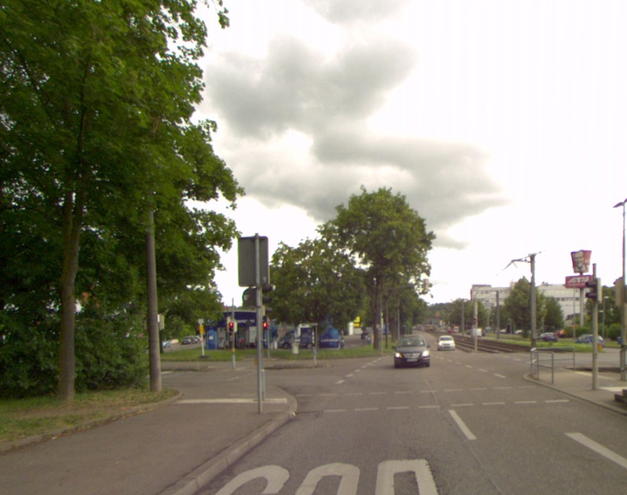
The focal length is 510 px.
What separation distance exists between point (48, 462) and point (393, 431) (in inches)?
200

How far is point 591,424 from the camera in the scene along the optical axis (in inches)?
314

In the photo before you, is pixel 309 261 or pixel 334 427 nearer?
pixel 334 427

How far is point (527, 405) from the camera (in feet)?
34.4

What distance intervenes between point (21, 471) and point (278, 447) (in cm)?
336

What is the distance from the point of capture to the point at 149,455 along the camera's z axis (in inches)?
281

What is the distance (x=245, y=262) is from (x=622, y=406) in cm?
823

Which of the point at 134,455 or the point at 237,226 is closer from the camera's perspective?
the point at 134,455

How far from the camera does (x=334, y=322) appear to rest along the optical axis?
1779 inches

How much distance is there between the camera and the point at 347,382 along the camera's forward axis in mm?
18650

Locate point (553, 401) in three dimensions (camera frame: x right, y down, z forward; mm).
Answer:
(5560, 3466, 10724)

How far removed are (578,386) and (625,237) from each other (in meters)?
4.52

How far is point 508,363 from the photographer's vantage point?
24.3m

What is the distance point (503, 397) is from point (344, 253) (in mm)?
32254

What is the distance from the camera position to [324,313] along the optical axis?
4271 centimetres

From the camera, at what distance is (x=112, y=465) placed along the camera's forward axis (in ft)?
21.8

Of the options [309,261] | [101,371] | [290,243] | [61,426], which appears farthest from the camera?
[290,243]

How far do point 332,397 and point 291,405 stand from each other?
1.90 metres

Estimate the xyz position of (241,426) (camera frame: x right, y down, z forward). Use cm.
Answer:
(-130, 331, 943)

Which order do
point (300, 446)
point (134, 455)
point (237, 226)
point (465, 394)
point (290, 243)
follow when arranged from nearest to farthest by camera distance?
point (134, 455) < point (300, 446) < point (465, 394) < point (237, 226) < point (290, 243)

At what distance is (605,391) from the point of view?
11.6m

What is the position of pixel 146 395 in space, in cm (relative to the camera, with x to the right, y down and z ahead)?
(-439, 403, 1418)

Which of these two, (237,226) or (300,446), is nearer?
(300,446)
